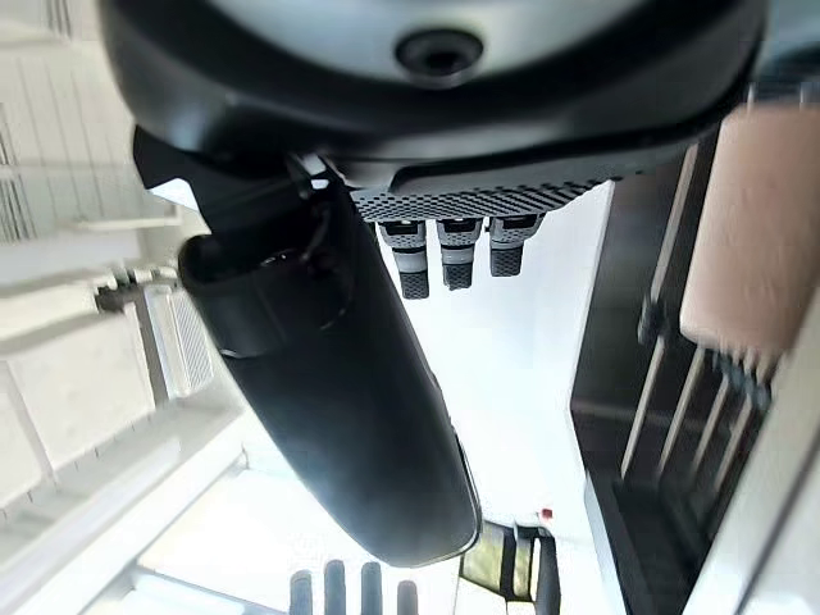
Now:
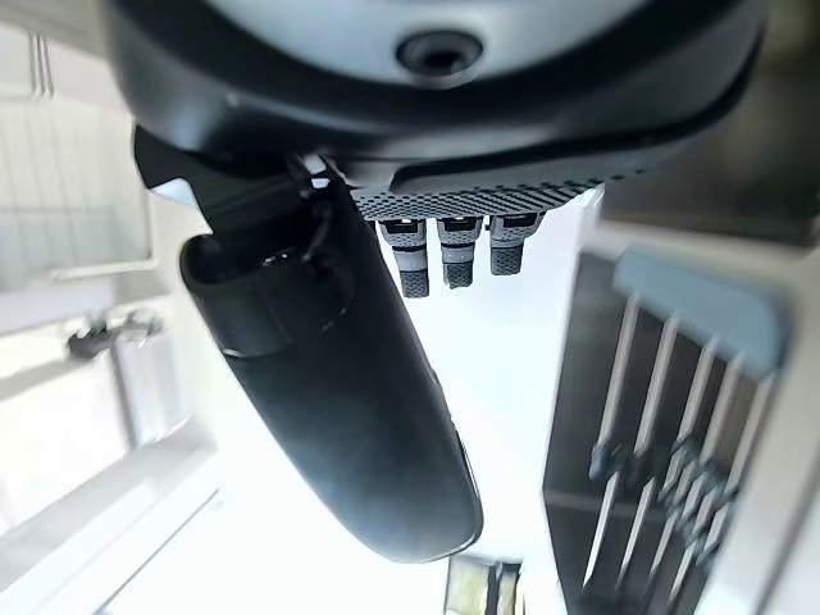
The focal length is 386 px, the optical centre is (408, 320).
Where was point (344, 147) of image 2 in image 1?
on the gripper
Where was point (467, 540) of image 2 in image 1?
on the gripper
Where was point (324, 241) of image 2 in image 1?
on the gripper
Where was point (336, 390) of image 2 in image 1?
on the gripper
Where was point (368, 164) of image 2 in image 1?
on the gripper
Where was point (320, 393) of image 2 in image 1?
on the gripper
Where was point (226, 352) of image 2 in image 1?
on the gripper
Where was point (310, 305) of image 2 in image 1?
on the gripper
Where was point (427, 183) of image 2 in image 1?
on the gripper
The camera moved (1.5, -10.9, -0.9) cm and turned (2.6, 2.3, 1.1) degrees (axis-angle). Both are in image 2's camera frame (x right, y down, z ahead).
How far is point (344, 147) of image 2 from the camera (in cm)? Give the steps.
Same point in image 1: it moves with the camera, so can't triangulate
Depth ~ 5.0 cm
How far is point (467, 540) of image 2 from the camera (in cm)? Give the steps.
Same point in image 1: it moves with the camera, so can't triangulate
Depth ~ 8.2 cm
